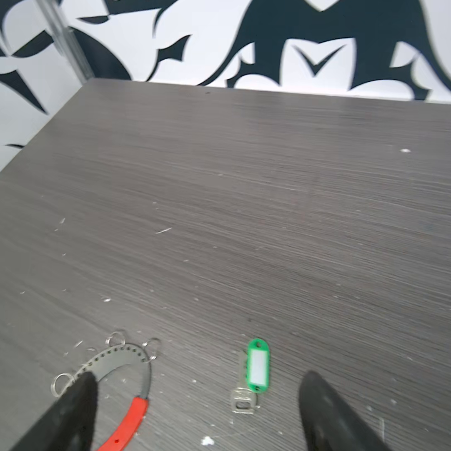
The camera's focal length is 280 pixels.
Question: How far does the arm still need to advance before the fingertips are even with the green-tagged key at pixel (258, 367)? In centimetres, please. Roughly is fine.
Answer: About 13 cm

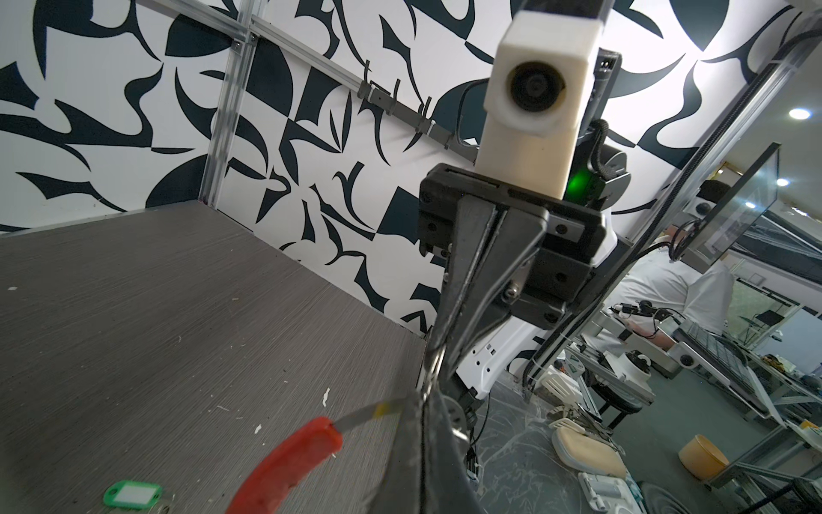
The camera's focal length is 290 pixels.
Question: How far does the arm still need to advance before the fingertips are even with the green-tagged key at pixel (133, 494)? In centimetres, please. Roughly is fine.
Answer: About 10 cm

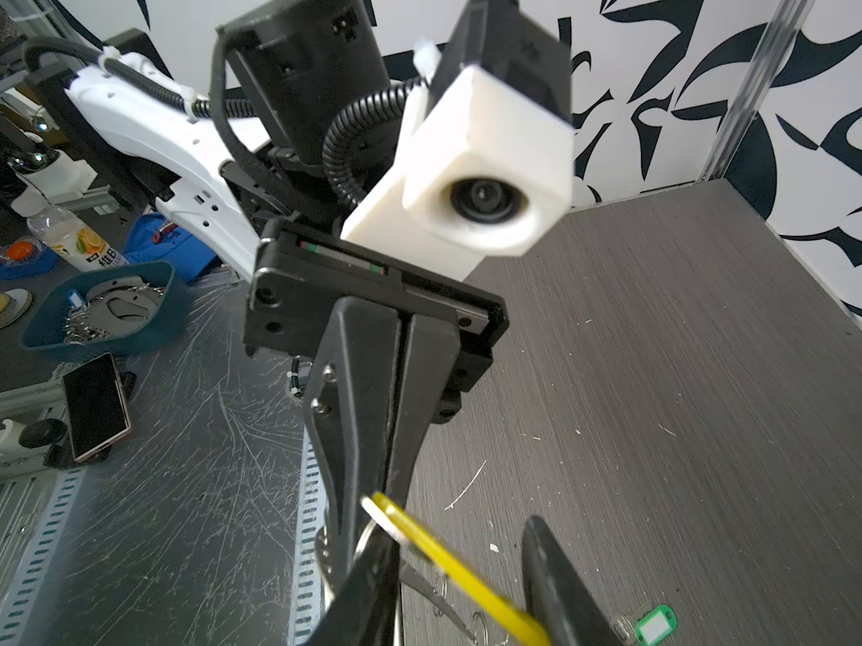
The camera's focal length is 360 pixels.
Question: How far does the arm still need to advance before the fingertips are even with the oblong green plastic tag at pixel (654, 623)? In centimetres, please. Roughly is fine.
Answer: About 14 cm

